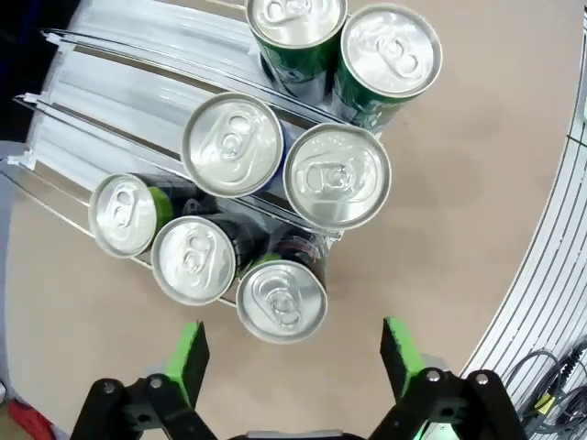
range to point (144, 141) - 0.29 meters.
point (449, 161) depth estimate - 0.29 meters.
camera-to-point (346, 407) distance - 0.33 meters.
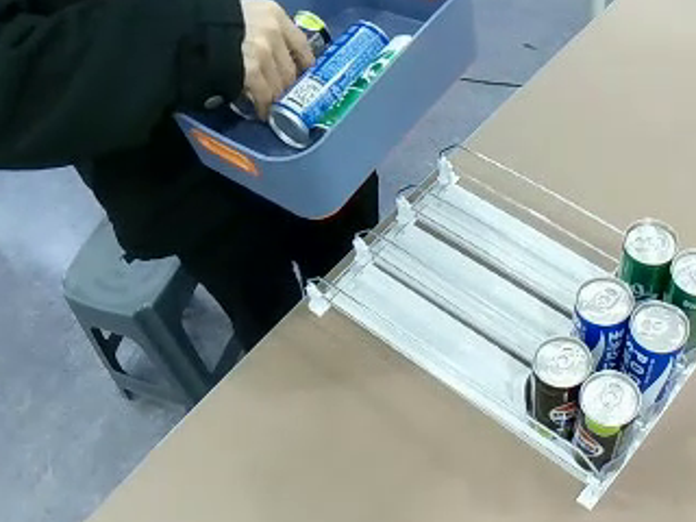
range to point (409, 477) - 0.73 meters.
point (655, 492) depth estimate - 0.68 meters.
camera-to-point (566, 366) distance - 0.64 meters.
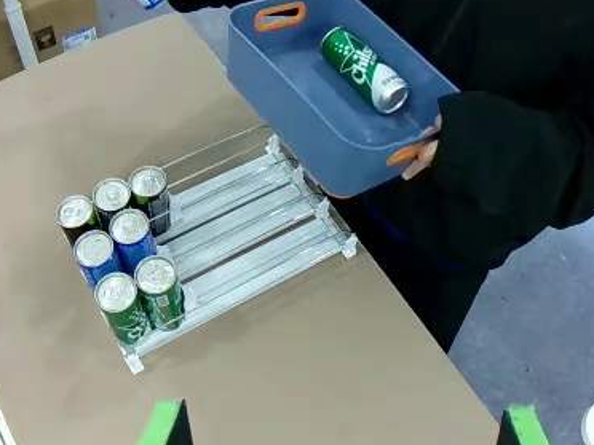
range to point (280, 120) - 0.68 meters.
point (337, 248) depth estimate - 0.88 meters.
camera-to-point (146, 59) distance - 1.07 meters.
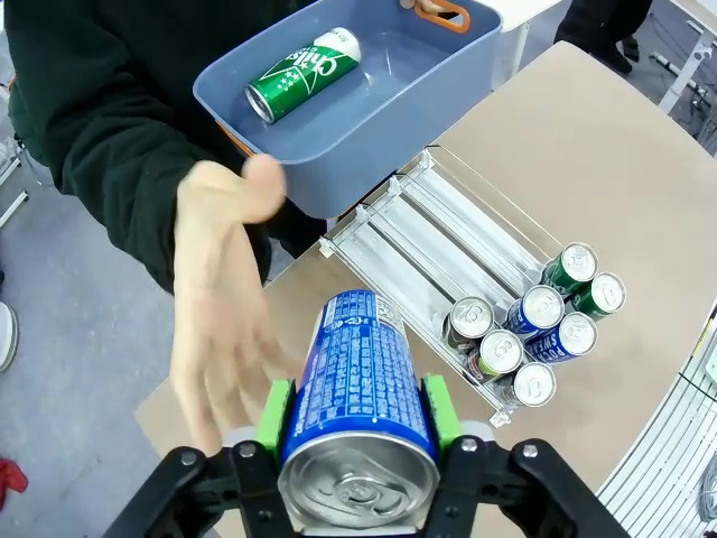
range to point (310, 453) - 0.10 meters.
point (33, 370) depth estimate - 1.51 meters.
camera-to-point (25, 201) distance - 1.89 meters.
